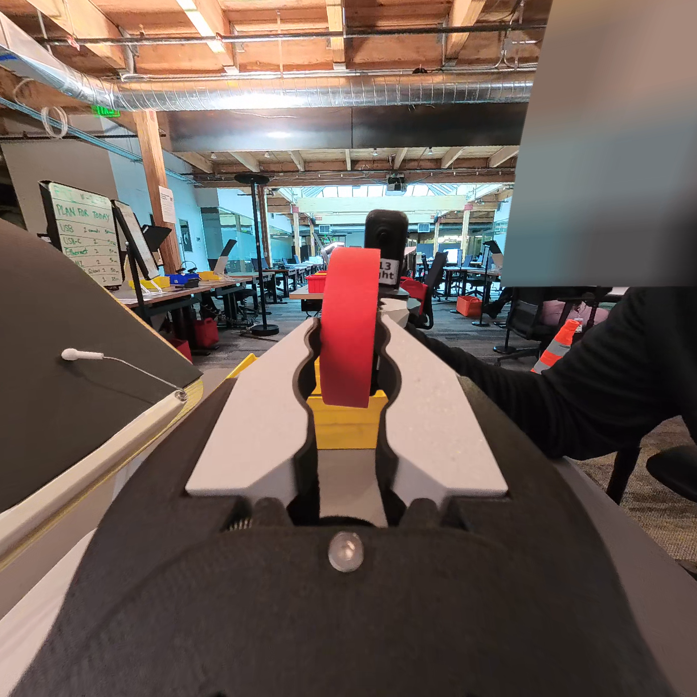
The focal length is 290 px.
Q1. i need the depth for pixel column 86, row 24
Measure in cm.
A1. 285.7 cm

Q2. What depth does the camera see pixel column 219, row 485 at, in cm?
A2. 6.3 cm

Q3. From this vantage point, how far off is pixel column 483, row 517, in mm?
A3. 58 mm

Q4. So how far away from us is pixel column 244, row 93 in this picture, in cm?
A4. 319.1 cm

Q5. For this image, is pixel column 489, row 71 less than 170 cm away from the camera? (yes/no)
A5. No

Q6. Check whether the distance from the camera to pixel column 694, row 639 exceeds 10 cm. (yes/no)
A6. Yes

